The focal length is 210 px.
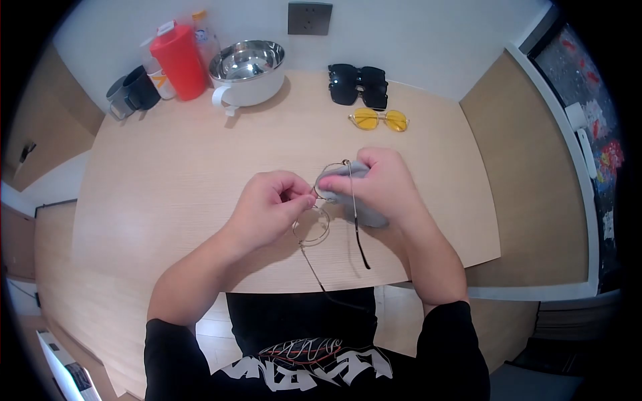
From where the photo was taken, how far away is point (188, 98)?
36.4cm

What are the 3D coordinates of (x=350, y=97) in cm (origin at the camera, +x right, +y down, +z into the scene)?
(7.9, -26.2, 40.7)

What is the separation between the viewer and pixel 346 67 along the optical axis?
39.8 cm

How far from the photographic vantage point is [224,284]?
0.880ft

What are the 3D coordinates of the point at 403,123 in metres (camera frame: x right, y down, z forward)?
(0.202, -0.207, 0.408)

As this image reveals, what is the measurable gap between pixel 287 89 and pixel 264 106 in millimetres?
69

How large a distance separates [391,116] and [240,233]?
390mm

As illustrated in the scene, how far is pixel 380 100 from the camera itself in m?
0.419

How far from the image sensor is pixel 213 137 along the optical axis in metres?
0.356

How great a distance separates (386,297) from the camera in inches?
43.56

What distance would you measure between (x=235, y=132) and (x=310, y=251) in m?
0.272

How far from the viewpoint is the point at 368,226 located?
0.347 m

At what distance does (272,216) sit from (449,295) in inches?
11.76

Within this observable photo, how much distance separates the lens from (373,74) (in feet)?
1.365

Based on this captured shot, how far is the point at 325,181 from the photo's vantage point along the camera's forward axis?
0.835ft

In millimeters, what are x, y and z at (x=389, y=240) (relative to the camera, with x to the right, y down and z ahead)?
(131, 48, 347)
